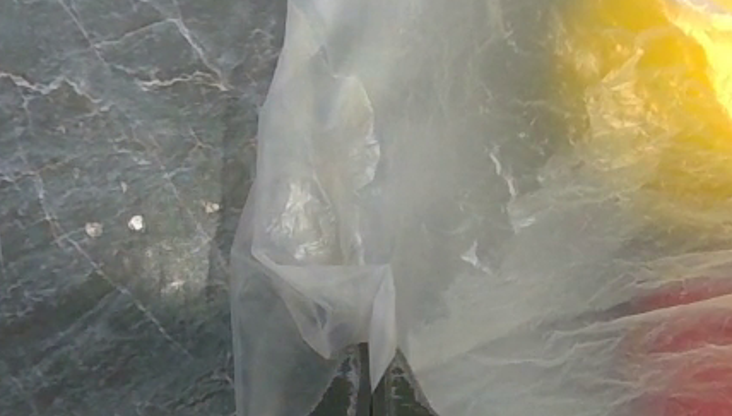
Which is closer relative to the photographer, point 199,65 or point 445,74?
point 199,65

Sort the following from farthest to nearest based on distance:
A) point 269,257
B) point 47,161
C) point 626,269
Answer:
point 626,269
point 269,257
point 47,161

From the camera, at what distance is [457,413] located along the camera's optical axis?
0.534 ft

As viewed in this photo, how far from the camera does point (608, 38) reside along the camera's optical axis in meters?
0.170

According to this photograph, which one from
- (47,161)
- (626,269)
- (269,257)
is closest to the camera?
(47,161)

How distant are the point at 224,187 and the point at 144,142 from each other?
16mm

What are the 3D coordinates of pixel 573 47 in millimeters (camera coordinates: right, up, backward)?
(47, 36, -168)

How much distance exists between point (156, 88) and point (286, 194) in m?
0.030

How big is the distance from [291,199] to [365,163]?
0.018m

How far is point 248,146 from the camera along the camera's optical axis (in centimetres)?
13.9

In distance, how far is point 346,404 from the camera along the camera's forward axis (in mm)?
109

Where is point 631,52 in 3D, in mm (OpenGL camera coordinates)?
(61, 35, -171)

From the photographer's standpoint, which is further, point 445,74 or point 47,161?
point 445,74

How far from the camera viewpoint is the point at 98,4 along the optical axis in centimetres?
12.4

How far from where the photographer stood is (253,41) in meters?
0.139

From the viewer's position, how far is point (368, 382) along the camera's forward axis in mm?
121

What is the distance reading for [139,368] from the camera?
0.130 meters

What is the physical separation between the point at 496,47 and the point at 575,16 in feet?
0.066

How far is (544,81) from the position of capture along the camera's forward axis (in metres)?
0.167

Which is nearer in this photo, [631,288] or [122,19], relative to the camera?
[122,19]

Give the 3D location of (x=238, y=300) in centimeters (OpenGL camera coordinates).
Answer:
(-2.4, -1.8, -14.0)

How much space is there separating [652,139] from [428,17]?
0.203ft

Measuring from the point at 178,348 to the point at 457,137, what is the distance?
72 millimetres
